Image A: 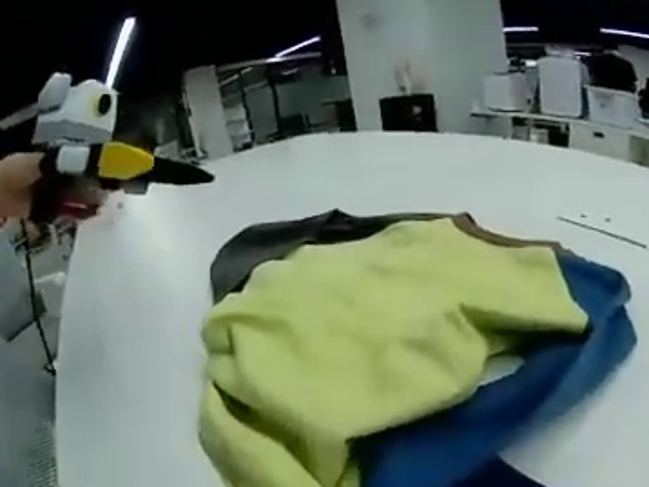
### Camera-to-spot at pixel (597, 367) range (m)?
0.166

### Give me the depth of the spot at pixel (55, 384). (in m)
0.283

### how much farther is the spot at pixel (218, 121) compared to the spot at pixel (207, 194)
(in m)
4.850

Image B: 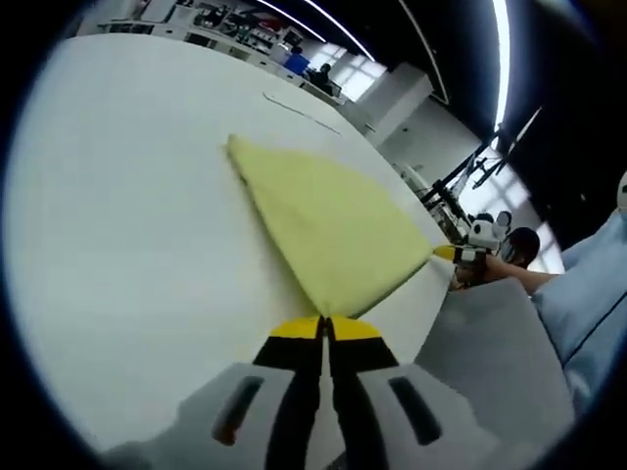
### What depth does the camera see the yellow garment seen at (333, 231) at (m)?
0.210

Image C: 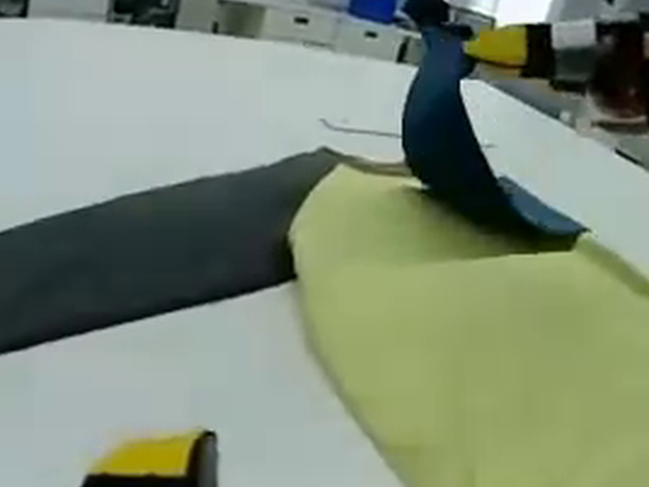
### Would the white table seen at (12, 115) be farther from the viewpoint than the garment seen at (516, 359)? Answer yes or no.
yes

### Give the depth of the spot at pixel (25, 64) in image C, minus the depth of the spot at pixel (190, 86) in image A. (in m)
-4.798

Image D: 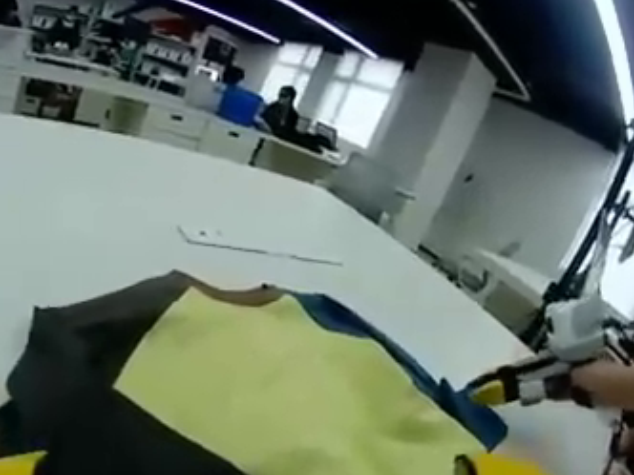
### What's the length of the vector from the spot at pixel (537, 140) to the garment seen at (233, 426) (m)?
5.421

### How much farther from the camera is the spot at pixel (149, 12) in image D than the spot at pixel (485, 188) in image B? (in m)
2.254

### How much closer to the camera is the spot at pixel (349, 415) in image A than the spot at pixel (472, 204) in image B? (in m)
3.412

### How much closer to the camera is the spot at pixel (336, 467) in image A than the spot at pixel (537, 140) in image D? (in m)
4.427

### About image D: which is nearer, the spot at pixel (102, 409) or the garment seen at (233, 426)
spot at pixel (102, 409)

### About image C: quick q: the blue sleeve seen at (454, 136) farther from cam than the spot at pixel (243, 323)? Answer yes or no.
yes

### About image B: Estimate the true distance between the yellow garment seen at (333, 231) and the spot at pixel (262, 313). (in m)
0.118

